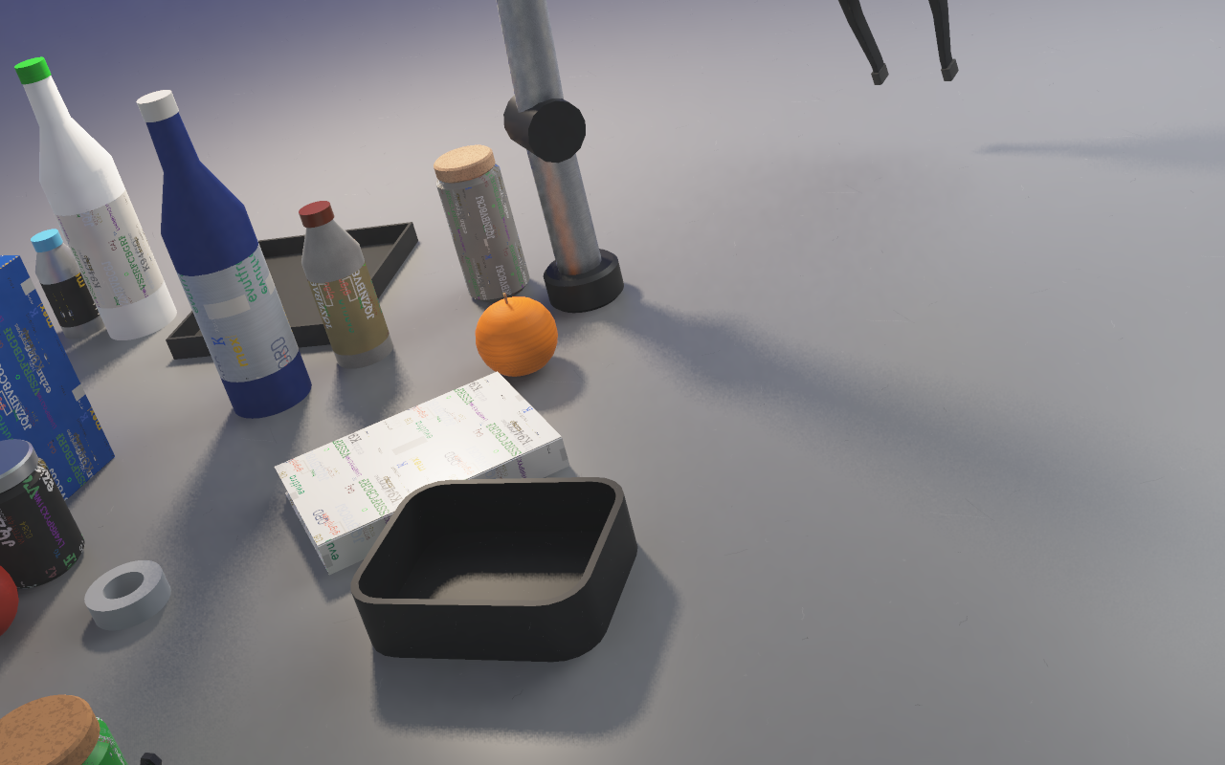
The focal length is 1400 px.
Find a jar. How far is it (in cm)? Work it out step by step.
Pixel: (481, 223)
Endpoints: (451, 232), (512, 214)
Size in pixels = √((512 - 451)² + (232 - 214)²) = 64 px
Actual size ≈ 6.1 cm
Distance from the camera = focal length · actual size / size in pixels = 1400 · 6.1 / 64 = 133.4 cm
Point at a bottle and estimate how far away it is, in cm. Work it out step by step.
Pixel: (343, 290)
Endpoints: (312, 202), (369, 365)
Size in pixels = √((369 - 312)² + (365 - 202)²) = 173 px
Actual size ≈ 16.3 cm
Distance from the camera = focal length · actual size / size in pixels = 1400 · 16.3 / 173 = 131.9 cm
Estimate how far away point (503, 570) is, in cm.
100.4
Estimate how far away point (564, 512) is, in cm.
101.9
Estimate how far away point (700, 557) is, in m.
0.97
